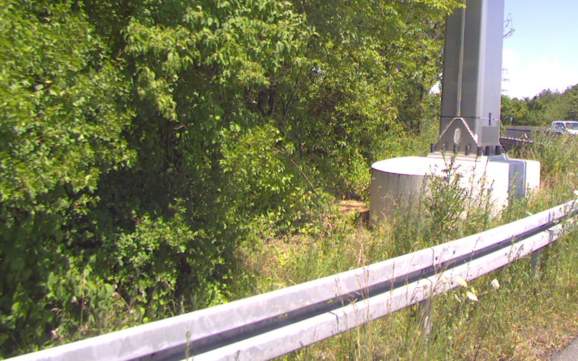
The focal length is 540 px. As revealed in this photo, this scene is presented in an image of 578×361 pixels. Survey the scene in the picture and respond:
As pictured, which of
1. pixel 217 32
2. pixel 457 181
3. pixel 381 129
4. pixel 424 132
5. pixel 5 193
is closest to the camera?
pixel 5 193

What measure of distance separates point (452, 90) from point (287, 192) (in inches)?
143

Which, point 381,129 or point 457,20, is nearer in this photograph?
point 457,20

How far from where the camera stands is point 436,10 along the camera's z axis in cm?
646

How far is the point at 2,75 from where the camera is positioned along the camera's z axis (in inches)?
122

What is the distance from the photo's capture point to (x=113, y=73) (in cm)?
399

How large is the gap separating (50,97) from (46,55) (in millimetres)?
248

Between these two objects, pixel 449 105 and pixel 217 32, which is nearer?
pixel 217 32

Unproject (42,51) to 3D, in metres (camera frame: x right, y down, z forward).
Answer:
(-1.62, -0.82, 3.54)

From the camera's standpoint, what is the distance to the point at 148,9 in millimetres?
4165

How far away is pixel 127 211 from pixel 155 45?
2259 millimetres

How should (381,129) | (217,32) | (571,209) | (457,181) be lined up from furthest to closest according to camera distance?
(381,129) > (457,181) > (571,209) > (217,32)

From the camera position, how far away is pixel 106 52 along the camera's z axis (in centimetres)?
386

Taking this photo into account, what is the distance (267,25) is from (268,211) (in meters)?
3.93

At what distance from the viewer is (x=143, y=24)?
3982 mm

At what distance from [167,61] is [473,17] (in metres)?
6.68

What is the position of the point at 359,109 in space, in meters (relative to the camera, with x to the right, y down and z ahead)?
(1.77, -1.72, 13.30)

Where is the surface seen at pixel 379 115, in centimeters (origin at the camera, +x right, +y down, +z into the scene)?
(242, -169, 1419)

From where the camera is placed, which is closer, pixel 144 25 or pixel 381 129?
pixel 144 25

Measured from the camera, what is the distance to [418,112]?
17486 mm

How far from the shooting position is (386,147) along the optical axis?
1516cm

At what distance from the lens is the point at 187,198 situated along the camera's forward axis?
483 centimetres

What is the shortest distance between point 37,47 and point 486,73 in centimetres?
745
